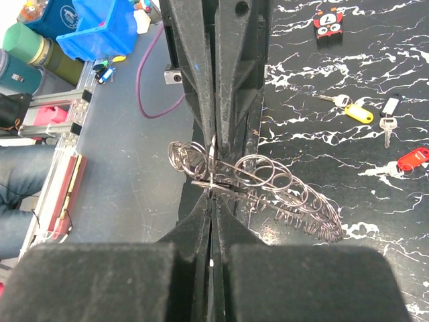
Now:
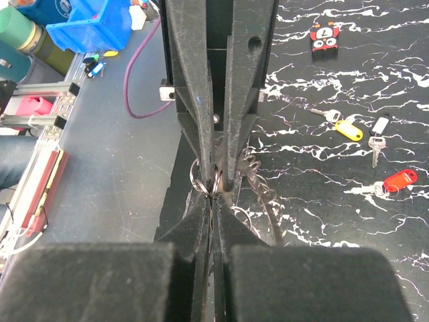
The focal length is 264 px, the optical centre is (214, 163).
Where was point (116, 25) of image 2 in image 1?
[123, 31]
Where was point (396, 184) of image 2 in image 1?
[410, 162]
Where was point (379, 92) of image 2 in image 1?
[387, 73]
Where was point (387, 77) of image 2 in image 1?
[394, 57]
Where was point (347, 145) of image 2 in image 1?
[358, 128]
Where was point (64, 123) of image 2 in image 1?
[79, 129]
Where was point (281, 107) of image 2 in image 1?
[290, 96]
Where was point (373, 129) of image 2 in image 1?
[384, 111]
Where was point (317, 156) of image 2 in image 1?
[328, 141]
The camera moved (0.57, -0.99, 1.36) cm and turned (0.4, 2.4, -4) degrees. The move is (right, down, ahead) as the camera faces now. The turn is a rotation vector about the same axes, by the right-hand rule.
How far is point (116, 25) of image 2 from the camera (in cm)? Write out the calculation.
Match in image 1: (123, 31)
Lens distortion: small
With the camera's turn undone = (123, 31) rotated by (-0.4, -2.4, 4) degrees = (120, 25)
Shift in x = 120 − 116 = 4 px, too small to triangulate
Estimated depth ≈ 72.1 cm
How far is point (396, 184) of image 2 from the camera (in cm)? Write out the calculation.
Match in image 1: (410, 162)
Lens distortion: small
With the camera's turn undone = (410, 162) rotated by (-0.4, -2.4, 4) degrees = (393, 177)
Shift in y = 177 − 184 = -7 px, too small to triangulate
Estimated depth ≈ 39.8 cm
